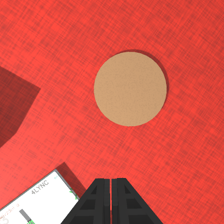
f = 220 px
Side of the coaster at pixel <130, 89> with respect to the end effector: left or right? right
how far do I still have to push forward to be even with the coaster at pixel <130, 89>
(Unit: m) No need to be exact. 0.18 metres
